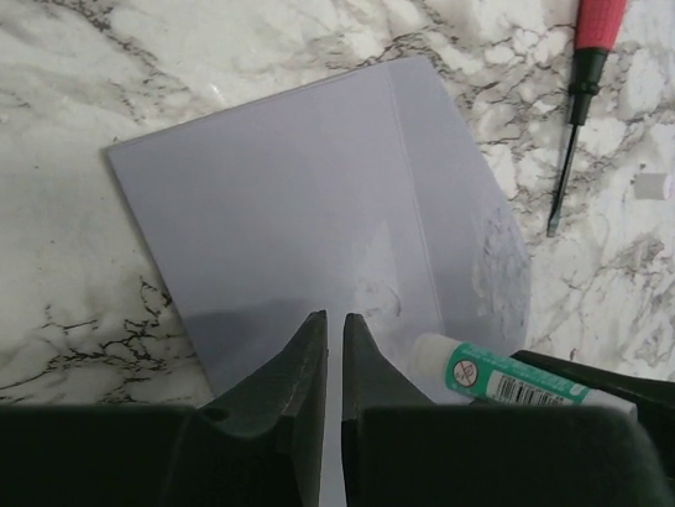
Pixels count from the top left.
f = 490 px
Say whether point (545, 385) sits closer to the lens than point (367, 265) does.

yep

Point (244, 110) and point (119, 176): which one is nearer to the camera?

point (119, 176)

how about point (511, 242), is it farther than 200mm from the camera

yep

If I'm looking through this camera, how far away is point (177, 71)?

143mm

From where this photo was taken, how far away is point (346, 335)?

124mm

